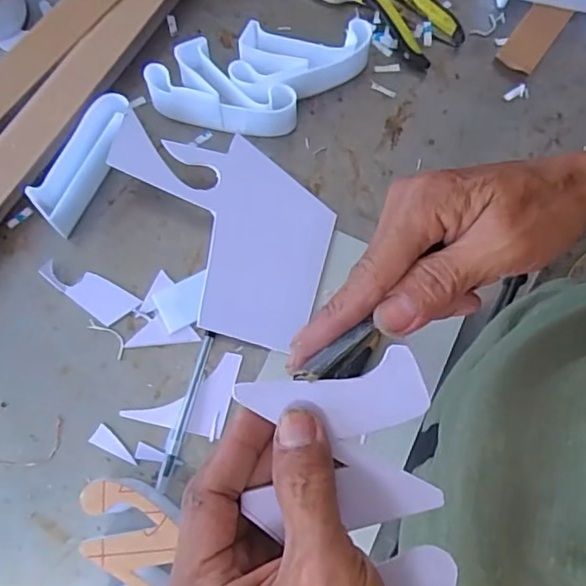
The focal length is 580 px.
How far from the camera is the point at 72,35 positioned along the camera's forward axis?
1.846ft

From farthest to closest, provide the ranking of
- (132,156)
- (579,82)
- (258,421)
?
(579,82) > (132,156) > (258,421)

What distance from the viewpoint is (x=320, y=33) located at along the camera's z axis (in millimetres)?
604

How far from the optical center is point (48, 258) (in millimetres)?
509

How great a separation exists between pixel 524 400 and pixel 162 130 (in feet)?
1.360

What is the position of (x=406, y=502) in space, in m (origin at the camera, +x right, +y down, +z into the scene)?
(0.048, 0.088, 0.245)

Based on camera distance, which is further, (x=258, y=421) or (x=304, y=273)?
(x=304, y=273)

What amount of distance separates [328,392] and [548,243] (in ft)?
0.369

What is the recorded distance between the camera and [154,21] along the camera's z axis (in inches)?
23.00

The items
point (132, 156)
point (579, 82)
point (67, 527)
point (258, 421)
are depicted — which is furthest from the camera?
point (579, 82)

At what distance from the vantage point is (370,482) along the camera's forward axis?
0.245 meters

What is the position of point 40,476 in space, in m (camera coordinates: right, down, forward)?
(-0.201, 0.146, 0.462)

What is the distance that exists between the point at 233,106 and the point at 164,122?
3.07 inches

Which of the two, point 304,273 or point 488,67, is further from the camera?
point 488,67

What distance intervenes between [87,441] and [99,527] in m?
0.067

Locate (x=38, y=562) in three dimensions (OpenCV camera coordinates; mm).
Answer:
(-195, 206, 444)

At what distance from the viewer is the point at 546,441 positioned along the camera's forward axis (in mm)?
271

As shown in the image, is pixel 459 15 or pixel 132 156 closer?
pixel 132 156

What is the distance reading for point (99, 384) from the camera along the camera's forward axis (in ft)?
1.583

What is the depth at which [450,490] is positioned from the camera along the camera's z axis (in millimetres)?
327

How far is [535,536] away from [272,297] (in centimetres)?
29.0

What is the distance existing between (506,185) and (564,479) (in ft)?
0.434

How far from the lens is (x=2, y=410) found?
0.476 metres
